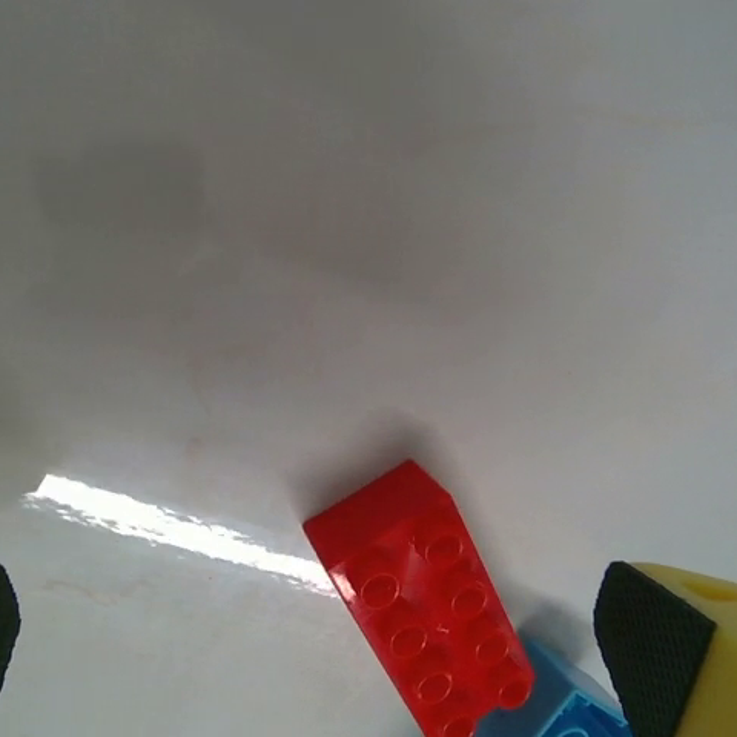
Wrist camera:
Side offset from my fingertips to the red lego at (x=423, y=607)?
right 28 millimetres
Along the tool's up/down axis, how far is the red lego at (x=423, y=607) from the gripper's pointing line?
down 36 millimetres
Along the direction of approach, how far does the red lego at (x=423, y=607) lie ahead of the tips?
around 30 millimetres
